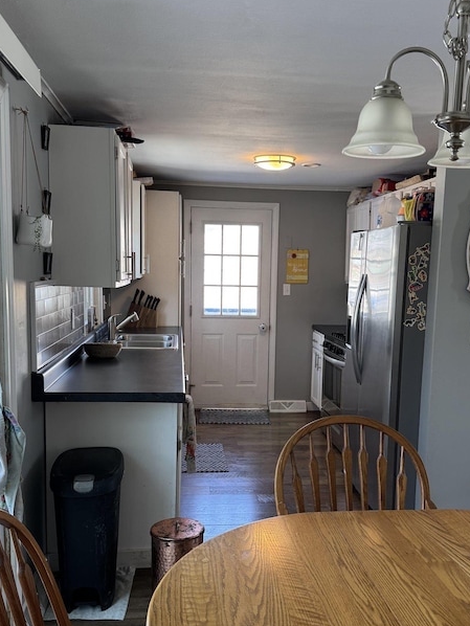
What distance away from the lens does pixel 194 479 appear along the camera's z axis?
397cm

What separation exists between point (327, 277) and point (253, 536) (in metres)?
4.70

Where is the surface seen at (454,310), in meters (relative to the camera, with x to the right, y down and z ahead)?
(1.16, -0.01, 3.12)

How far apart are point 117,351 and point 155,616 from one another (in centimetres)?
264

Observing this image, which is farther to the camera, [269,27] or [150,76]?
[150,76]

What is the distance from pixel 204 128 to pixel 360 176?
204cm

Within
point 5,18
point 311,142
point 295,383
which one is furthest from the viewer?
point 295,383

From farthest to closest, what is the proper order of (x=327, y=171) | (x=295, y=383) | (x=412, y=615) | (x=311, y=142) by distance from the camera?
(x=295, y=383) → (x=327, y=171) → (x=311, y=142) → (x=412, y=615)

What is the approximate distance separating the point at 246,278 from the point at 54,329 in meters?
2.94

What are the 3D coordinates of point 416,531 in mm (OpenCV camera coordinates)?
(456, 549, 1462)

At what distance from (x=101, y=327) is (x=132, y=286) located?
3.19ft

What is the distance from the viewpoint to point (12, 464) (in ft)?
6.78

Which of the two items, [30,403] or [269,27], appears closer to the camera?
[269,27]

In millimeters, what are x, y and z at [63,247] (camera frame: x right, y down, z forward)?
(-863, -326, 3040)

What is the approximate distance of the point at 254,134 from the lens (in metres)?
3.60

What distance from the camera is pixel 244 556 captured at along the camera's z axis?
51.6 inches

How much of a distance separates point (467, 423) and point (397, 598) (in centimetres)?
224

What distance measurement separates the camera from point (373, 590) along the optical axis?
1165mm

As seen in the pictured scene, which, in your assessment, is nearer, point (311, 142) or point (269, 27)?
point (269, 27)

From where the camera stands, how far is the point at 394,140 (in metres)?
1.30

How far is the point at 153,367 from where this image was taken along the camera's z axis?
3.36 m

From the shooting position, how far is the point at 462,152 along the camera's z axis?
1.52m

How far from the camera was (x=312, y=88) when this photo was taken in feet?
8.77
